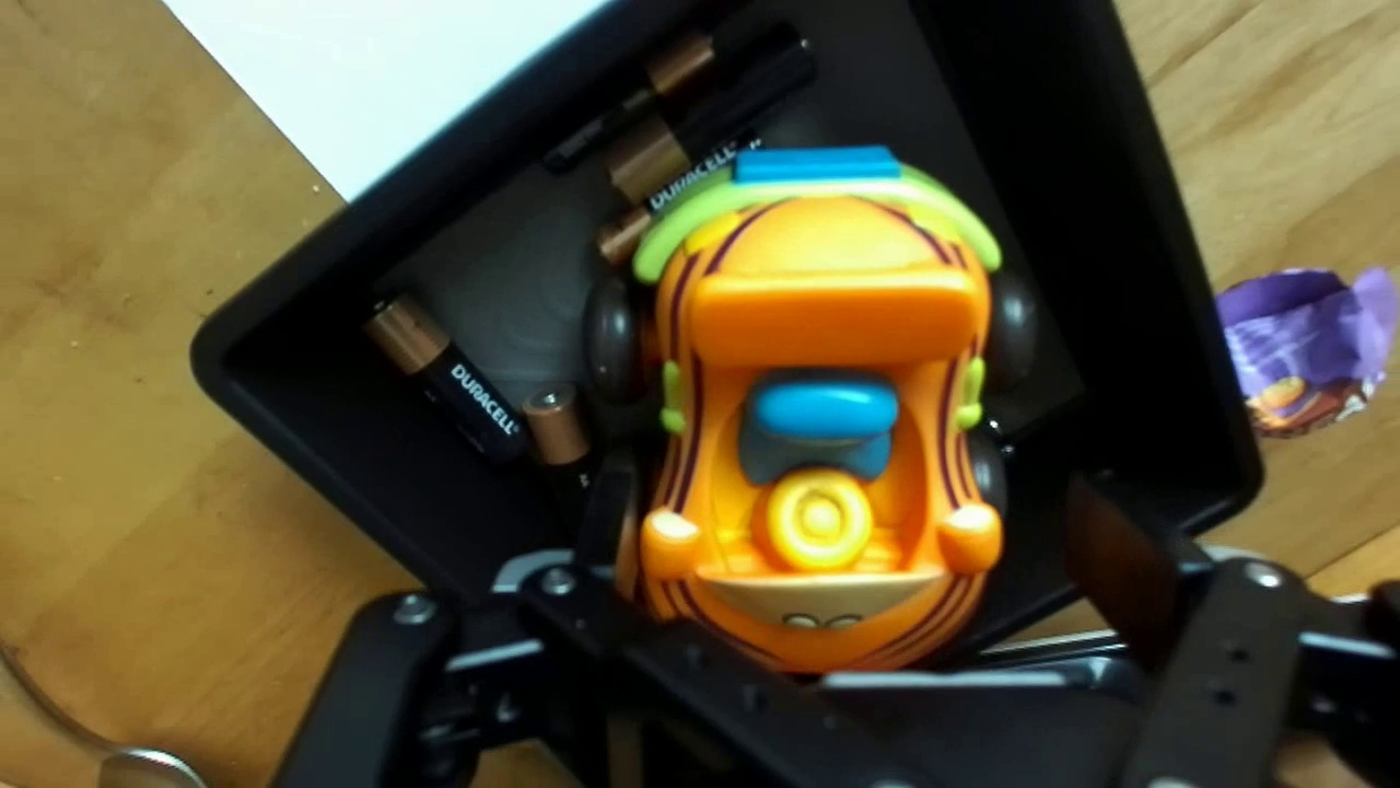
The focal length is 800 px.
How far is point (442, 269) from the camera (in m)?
0.187
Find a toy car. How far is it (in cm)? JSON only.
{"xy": [837, 319], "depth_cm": 13.2}
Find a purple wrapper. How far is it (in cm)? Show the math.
Pixel: (1307, 339)
Opposite edges: (1296, 268), (1343, 419)
Size in the image = √((1343 - 1296)² + (419 - 268)²) = 158 px
True size ≈ 4.2 cm
Depth = focal length × true size / size in the image = 800 × 4.2 / 158 = 21.3 cm
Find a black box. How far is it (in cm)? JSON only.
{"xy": [1051, 131], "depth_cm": 16.7}
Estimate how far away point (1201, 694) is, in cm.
8.5
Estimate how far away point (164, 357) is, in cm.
19.5
